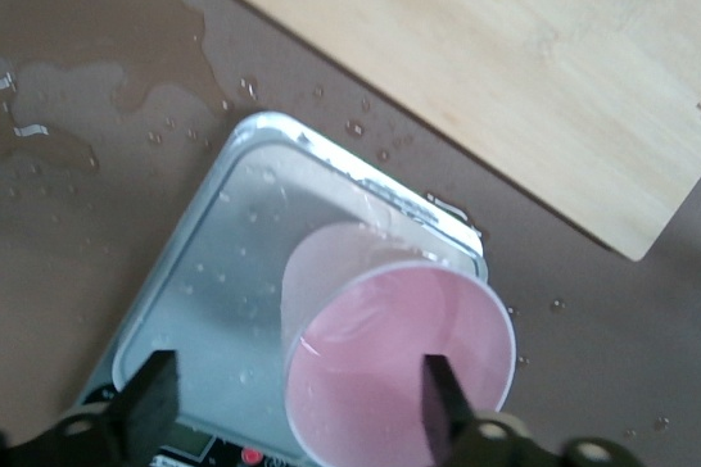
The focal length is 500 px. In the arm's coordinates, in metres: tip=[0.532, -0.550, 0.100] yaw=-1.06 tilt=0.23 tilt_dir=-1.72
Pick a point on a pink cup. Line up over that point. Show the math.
Pink cup: pixel (369, 307)
Spot straight below the gripper: (287, 329)
Error right in the image ~ 0.041 m
Error up in the image ~ -0.005 m, after correcting for the viewing angle (in raw pixels, the point is above the landing spot)
Image right, in the arm's axes = (cos(yaw), sin(yaw)) = (cos(-1.06), sin(-1.06)) = (0.489, -0.872)
Image up, in the arm's axes = (-sin(yaw), cos(yaw)) = (0.872, 0.489)
Move = error right * image right + error up * image up = 0.041 * (0.489, -0.872) + (-0.005) * (0.872, 0.489) = (0.016, -0.038) m
New position = tip + move = (0.532, -0.550) + (0.016, -0.038) = (0.548, -0.588) m
Distance to move = sqrt(0.016**2 + (-0.038)**2) = 0.041 m
Lined up already (within 0.02 m)? 0.041 >= 0.02, so no
